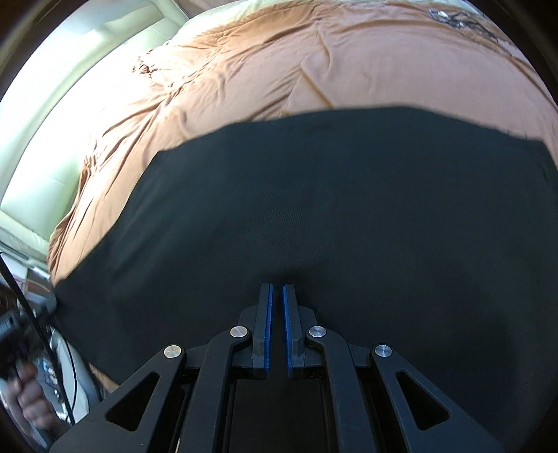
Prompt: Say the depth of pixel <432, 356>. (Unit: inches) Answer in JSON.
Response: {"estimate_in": 3.4}

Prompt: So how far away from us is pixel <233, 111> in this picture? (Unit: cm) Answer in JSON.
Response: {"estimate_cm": 29.8}

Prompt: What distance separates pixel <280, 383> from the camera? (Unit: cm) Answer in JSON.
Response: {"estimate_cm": 10.2}

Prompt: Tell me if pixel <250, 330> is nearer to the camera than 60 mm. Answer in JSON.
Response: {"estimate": false}

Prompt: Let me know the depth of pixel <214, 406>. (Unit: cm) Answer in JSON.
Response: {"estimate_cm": 4.4}

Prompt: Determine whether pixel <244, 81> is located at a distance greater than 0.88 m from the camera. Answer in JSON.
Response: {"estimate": false}

